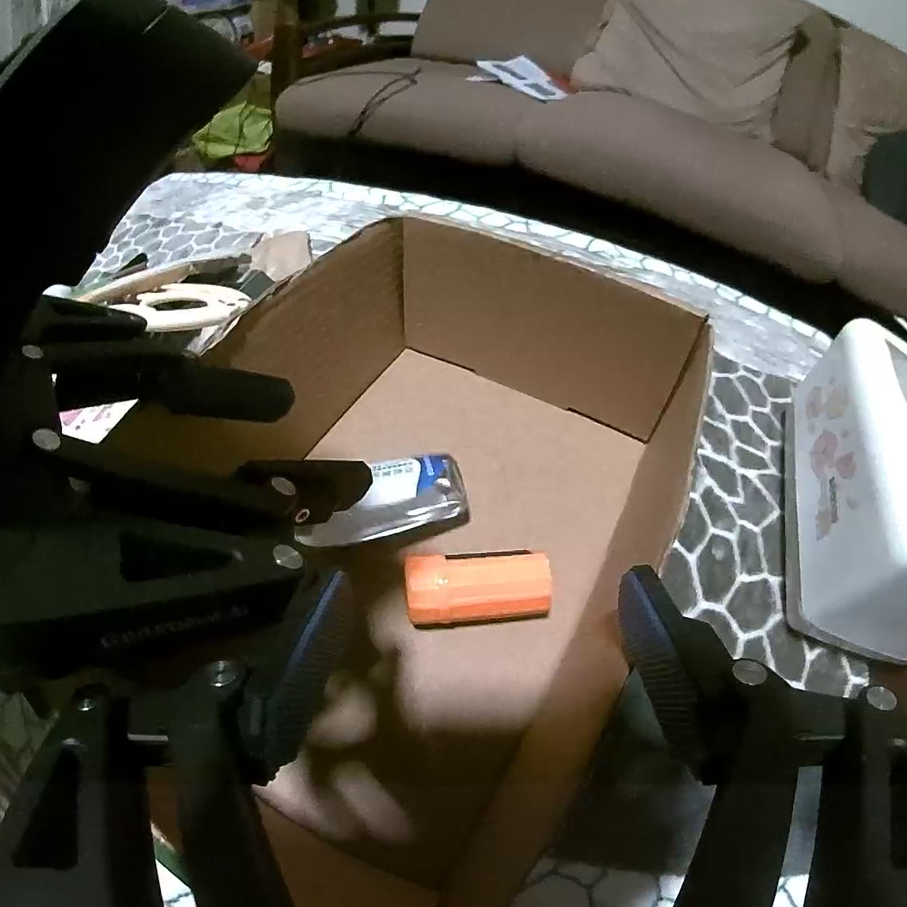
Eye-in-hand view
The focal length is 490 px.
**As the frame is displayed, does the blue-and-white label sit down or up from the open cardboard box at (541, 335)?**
down

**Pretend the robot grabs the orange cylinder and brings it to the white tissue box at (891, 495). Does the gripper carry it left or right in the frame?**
right

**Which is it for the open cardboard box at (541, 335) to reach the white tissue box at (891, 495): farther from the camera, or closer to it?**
closer

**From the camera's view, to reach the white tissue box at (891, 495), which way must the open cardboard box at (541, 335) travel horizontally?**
right

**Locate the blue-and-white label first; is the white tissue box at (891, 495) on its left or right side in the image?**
right

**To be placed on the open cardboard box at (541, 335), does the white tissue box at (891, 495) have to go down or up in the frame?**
up

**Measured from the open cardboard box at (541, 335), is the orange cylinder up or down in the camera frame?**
down

